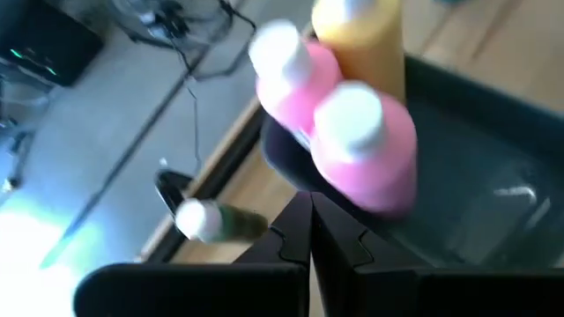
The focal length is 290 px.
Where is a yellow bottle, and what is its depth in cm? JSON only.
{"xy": [357, 25], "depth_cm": 14.8}
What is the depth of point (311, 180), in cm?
26.0
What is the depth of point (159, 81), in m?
1.803
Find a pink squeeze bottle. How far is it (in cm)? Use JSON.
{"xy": [365, 137], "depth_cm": 10.8}
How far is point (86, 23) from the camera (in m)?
2.265
